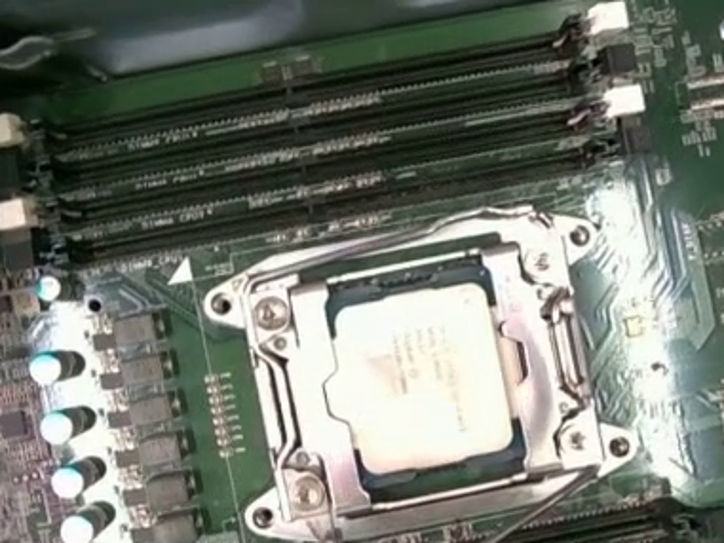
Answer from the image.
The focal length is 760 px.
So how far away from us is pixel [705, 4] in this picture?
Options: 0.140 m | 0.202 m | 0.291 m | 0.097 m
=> 0.202 m
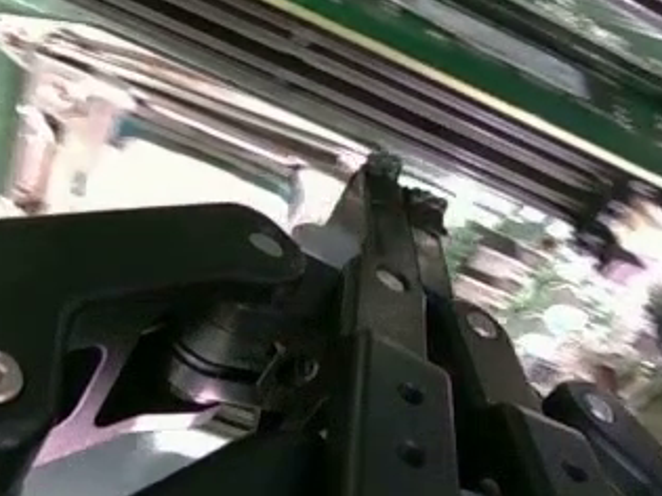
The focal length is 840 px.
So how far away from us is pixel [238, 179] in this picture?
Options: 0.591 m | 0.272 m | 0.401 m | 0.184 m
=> 0.184 m
